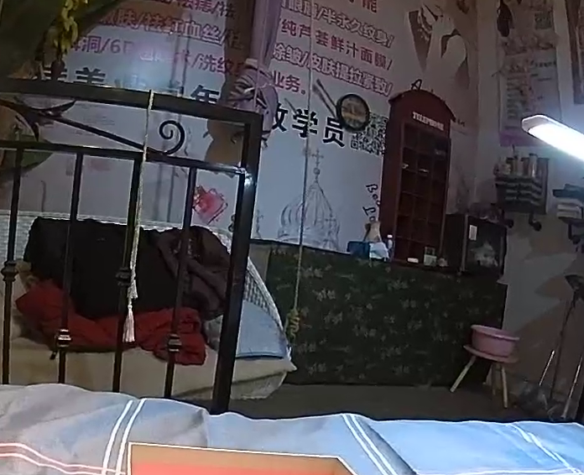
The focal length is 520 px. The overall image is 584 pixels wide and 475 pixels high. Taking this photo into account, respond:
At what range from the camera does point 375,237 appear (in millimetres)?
3368

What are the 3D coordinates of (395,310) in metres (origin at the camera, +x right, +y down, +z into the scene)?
(0.609, 0.403, 2.960)

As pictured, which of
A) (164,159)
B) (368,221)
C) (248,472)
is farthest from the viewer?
(368,221)

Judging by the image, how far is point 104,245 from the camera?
1712 mm

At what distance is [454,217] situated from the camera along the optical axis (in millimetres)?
3561

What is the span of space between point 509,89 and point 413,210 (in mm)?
1365

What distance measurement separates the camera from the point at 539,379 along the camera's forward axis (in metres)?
2.973

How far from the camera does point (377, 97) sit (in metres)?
3.450

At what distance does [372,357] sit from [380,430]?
227.1 centimetres

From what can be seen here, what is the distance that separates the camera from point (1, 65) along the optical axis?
1.810 m

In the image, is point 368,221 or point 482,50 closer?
point 368,221

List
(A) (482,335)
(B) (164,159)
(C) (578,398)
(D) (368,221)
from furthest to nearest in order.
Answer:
(D) (368,221), (A) (482,335), (C) (578,398), (B) (164,159)

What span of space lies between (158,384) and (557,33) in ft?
12.143

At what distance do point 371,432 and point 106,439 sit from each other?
342 millimetres

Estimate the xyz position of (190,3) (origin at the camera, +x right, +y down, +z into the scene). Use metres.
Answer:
(-0.509, -1.419, 2.821)

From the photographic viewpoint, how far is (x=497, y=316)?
3396mm

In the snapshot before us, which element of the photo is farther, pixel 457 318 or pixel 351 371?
pixel 457 318

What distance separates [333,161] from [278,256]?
930 millimetres

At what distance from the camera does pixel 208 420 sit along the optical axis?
585 mm

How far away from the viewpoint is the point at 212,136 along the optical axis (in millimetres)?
2864

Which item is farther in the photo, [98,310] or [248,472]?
[98,310]

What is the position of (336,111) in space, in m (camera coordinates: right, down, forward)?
(0.312, -0.827, 3.299)

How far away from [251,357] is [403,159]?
2.228 m
